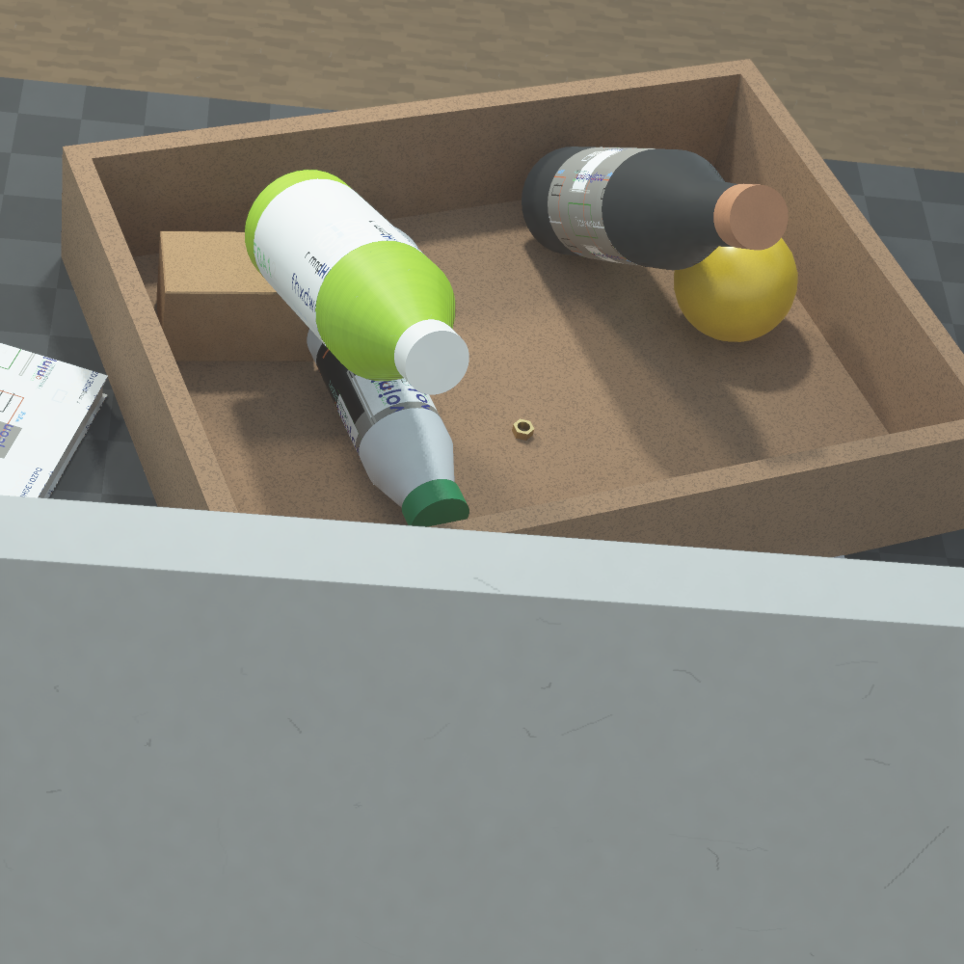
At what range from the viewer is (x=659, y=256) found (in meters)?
1.09

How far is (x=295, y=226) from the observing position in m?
1.04

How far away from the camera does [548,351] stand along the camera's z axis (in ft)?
3.88

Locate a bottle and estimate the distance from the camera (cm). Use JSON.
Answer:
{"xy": [357, 281], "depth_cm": 98.1}

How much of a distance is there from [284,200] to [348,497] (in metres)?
0.15

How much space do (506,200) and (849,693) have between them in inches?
28.35

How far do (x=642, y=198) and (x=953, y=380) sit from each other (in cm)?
18.4

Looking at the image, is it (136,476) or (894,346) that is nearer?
(136,476)

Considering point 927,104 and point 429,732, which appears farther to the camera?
point 927,104

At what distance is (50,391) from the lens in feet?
3.58

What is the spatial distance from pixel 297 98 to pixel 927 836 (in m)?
1.77

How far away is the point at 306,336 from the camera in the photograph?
113.5 centimetres

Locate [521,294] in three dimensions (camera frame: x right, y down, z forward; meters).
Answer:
(0.021, -0.103, 1.209)

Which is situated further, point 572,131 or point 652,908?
point 572,131

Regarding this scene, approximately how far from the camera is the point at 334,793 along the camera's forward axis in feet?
1.98

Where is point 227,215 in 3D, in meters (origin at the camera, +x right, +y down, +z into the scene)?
(-0.136, -0.143, 1.187)

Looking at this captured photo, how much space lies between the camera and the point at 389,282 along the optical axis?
97.7 cm

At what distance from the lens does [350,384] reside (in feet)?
3.58
